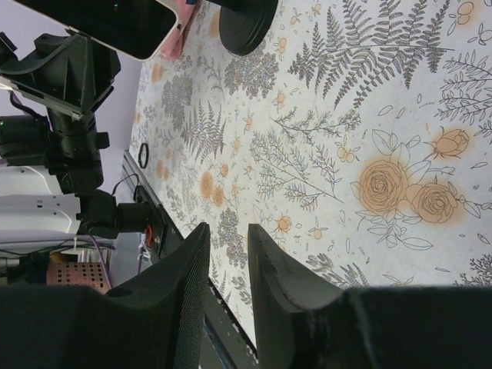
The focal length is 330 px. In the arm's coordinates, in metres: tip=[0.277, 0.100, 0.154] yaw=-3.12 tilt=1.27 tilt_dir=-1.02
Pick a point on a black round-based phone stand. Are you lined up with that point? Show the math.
Black round-based phone stand: at (247, 14)
Where the gripper would land if lowered vertically: (418, 224)
Error right in the picture ~ -0.186 m
Error up in the picture ~ 0.252 m
Picture right, in the arm's axes = (cos(yaw), sin(yaw)) = (cos(-3.12), sin(-3.12)) = (-1.000, -0.022)
Picture up, in the arm's axes = (-sin(yaw), cos(yaw)) = (0.022, -1.000)
Move = error right * picture right + error up * picture up = -0.186 * (-1.000, -0.022) + 0.252 * (0.022, -1.000) = (0.192, -0.248) m
Goal = tip + move = (0.277, 0.100) + (0.192, -0.248) = (0.469, -0.148) m
Distance to move = sqrt(0.192**2 + (-0.248)**2) = 0.314 m
Lined up (within 0.02 m)? 0.314 >= 0.02, so no
